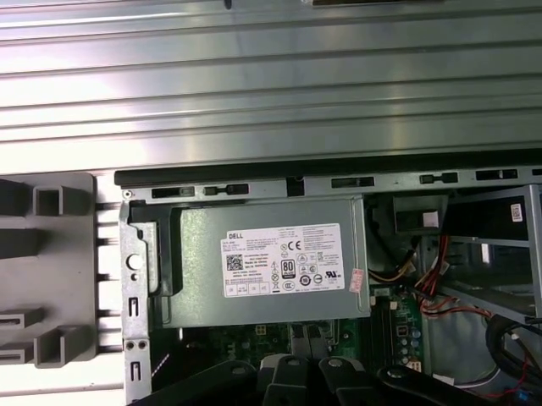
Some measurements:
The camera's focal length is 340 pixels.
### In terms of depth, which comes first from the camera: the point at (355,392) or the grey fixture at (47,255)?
The point at (355,392) is nearer.

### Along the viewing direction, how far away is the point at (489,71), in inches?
The point at (489,71) sits about 15.0 inches away.

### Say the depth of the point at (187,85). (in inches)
It's 15.1 inches away.

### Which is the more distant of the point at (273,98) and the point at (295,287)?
The point at (273,98) is the farther one.

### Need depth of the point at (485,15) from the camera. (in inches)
Estimated at 15.2 inches.

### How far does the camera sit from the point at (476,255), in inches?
The camera is 14.3 inches from the point at (476,255).

